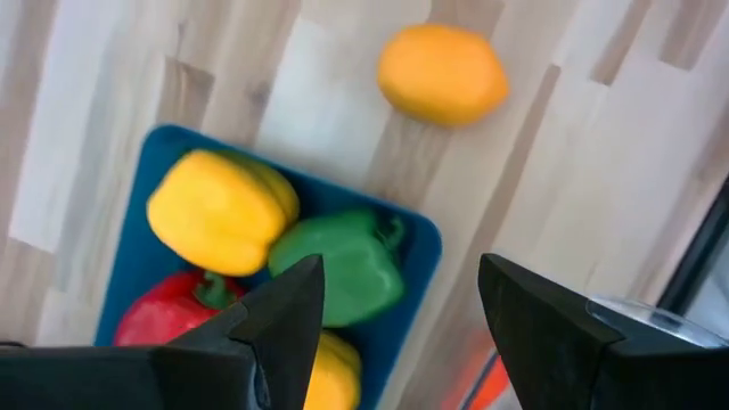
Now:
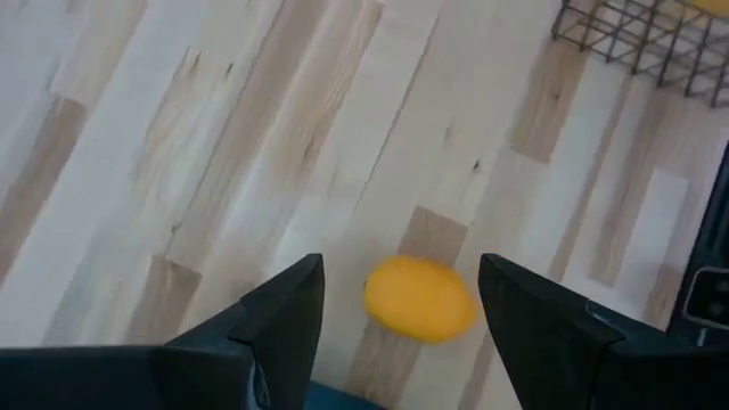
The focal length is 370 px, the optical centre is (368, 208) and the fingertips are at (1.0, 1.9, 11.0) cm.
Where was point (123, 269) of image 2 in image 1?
[139, 74]
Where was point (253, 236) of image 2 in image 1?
[262, 25]
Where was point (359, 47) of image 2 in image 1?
out of view
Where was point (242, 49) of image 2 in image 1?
out of view
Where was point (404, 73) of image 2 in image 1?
out of view
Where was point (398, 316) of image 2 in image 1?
[419, 91]
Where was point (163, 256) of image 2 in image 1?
[175, 58]
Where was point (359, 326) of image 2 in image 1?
[379, 122]
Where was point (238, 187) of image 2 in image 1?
out of view
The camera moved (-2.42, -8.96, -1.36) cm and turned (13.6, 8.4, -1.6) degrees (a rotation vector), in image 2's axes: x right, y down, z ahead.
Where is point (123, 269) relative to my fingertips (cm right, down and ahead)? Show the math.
Match in image 1: (139, 74)
Lens distortion: small
With the camera's turn undone = (139, 74) rotated by (-13.6, -8.4, 1.6) degrees = (76, 151)
Parallax in y = 151 − 269 = -118 px
Pixels from centre = 151 − 208 = -57 px
Depth = (focal length × move down − pixels from centre × move ahead) / parallax = (370 × (-8.96) − (-57) × (-1.36)) / (-118) = (-3315.2 − 77.52) / (-118) = -3392.72 / (-118) = 28.8 cm
Right of the camera ≈ -19.3 cm
Down from the camera ≈ 4.8 cm
From the fingertips = (right, down, depth) − fingertips = (-19.3, 4.8, 28.8) − (1.0, 1.9, 11.0) = (-20.3, 2.9, 17.8) cm
Between the fingers? no
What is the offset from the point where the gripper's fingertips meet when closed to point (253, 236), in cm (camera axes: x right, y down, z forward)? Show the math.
Match in image 1: (262, 25)
Lens distortion: small
With the camera's turn undone = (262, 25) rotated by (-13.6, -8.4, 1.6) degrees = (216, 115)
Parallax in y = 115 − 236 = -121 px
Pixels from centre = 115 − 208 = -93 px
Depth = (focal length × move down − pixels from centre × move ahead) / parallax = (370 × (-8.96) − (-93) × (-1.36)) / (-121) = (-3315.2 − 126.48) / (-121) = -3441.68 / (-121) = 28.4 cm
Right of the camera = (x − centre x) × depth / focal length = (253 − 368) × 28.4 / 370 = -8.8 cm
Down from the camera = (y − centre y) × depth / focal length = (236 − 208) × 28.4 / 370 = 2.1 cm
From the fingertips = (right, down, depth) − fingertips = (-8.8, 2.1, 28.4) − (1.0, 1.9, 11.0) = (-9.8, 0.2, 17.4) cm
Between the fingers? no
